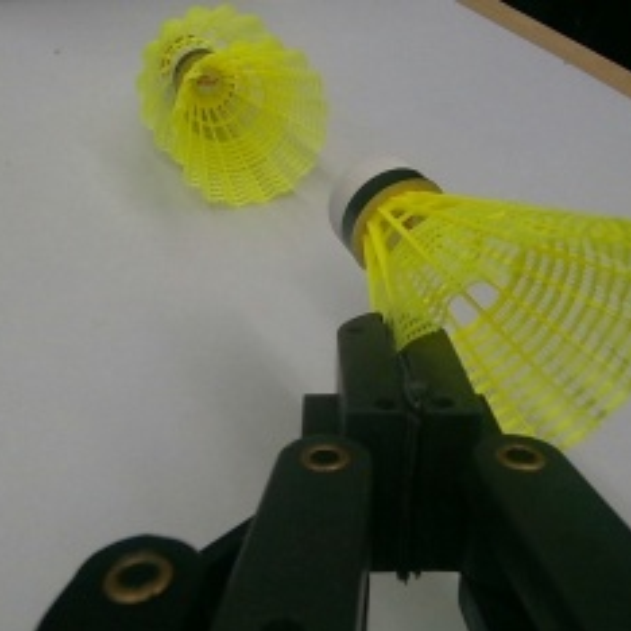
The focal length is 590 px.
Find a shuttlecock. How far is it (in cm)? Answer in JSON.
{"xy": [235, 111], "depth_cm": 26.1}
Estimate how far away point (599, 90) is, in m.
0.38
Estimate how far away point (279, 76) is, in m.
0.24
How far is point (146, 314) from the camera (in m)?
0.20
